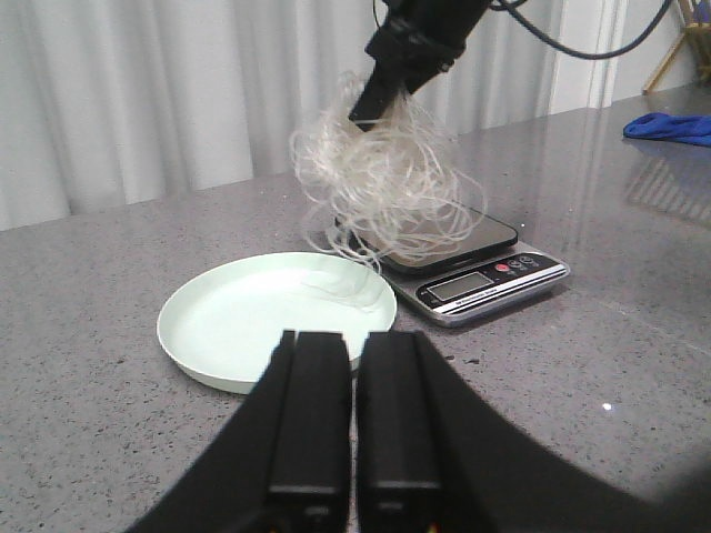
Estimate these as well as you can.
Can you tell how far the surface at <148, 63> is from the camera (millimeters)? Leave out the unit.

694

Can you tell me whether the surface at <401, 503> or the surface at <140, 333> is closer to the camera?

surface at <401, 503>

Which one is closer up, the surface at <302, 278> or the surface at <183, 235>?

surface at <302, 278>

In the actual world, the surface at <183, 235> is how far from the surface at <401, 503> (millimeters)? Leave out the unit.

570

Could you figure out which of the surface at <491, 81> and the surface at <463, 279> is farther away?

surface at <491, 81>

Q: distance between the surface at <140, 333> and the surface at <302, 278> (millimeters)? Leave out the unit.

143

